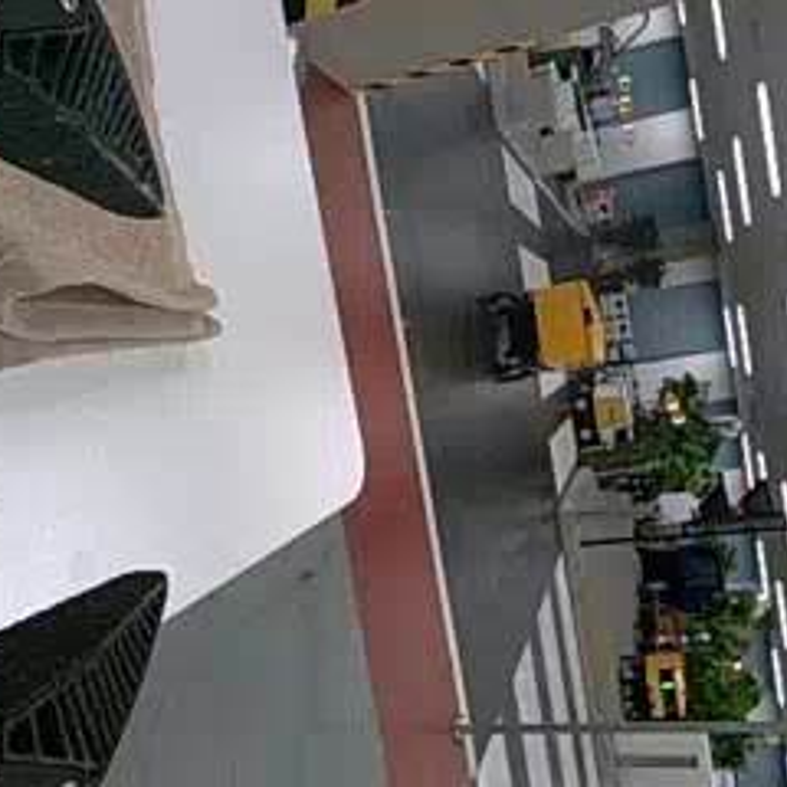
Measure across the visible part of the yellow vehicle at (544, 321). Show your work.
True size ≈ 53.7 cm
Endpoints: (540, 290), (552, 368)
Size in pixels = √((552 - 540)² + (368 - 290)²) = 79 px
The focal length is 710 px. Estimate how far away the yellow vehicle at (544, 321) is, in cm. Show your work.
Distance from the camera = focal length × true size / size in pixels = 710 × 53.7 / 79 = 482.6 cm
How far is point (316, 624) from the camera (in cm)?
216.6
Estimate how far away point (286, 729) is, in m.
1.94
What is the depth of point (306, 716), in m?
2.04
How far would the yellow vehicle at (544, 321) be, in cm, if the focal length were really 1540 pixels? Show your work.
Distance from the camera = focal length × true size / size in pixels = 1540 × 53.7 / 79 = 1046.8 cm
